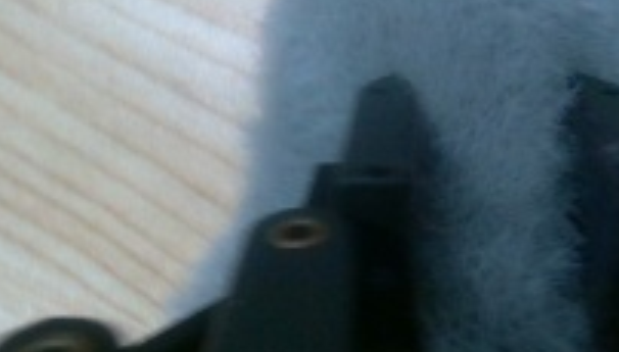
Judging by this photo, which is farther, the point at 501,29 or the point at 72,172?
the point at 72,172

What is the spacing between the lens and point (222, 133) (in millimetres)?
130

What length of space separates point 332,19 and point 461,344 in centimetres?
6.0

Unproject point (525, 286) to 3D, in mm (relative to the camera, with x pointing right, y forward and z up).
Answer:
(29, 89, -15)

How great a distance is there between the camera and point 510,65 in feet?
0.332

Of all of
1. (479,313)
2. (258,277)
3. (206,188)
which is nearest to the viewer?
(258,277)

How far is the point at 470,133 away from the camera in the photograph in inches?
3.86

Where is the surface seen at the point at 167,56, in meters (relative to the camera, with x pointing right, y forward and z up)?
(-0.028, 0.141, 0.025)

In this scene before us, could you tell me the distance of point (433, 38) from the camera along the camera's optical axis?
4.27 inches

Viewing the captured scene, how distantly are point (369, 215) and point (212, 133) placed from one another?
0.066 metres

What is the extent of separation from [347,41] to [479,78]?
0.97 inches

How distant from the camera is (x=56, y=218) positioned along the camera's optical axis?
0.431 ft

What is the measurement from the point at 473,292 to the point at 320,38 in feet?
0.170

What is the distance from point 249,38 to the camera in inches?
5.37

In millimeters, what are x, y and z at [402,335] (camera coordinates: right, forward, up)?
(11, 78, -18)

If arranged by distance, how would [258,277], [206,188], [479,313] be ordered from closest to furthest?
[258,277]
[479,313]
[206,188]

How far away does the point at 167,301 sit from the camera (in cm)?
12.0

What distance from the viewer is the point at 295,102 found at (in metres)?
0.113

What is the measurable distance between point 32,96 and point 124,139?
2.3 cm

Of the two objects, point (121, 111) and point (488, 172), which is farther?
point (121, 111)

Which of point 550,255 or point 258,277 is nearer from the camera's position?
point 258,277

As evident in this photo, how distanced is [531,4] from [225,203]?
0.064 metres

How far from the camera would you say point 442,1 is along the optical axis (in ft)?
0.366
